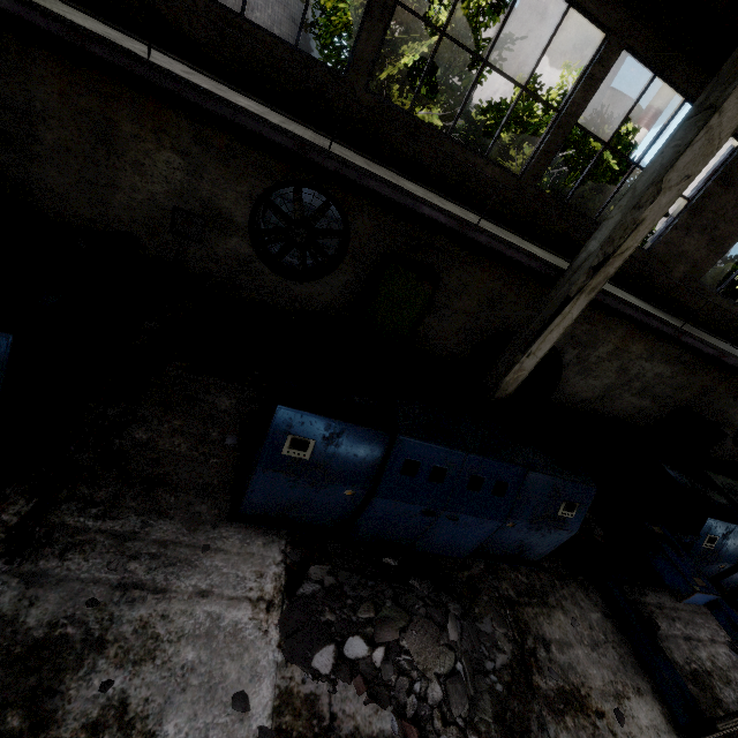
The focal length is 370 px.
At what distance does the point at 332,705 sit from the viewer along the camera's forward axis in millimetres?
3738

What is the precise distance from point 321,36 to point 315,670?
56.6 feet

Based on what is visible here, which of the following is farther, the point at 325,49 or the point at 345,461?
the point at 325,49

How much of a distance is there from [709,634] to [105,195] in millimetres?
14444

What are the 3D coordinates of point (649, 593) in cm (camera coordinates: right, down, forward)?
(540, 431, 710)

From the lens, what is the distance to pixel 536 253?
6.61 meters

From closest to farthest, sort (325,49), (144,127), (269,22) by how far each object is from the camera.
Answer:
(144,127) < (325,49) < (269,22)

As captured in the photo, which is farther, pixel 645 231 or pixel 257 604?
pixel 645 231

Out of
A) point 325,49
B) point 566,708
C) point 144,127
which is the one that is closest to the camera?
point 566,708

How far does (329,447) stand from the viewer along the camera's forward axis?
14.7 ft

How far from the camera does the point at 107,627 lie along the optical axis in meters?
3.47

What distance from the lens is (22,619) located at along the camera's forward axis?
3.27 meters

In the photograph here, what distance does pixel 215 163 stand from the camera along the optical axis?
7262 millimetres

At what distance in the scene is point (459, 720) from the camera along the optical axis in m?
4.03

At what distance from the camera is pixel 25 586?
3.45 m

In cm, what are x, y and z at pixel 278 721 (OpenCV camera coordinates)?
(-85, 332, 347)

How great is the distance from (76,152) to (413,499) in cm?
868

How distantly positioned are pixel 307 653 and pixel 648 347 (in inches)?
475

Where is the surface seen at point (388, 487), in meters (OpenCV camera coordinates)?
(0.24, 1.50, 4.70)

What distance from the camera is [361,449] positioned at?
4582 millimetres

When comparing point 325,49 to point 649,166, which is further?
point 325,49

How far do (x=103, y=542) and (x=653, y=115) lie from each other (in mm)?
104396

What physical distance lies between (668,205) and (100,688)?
886 centimetres
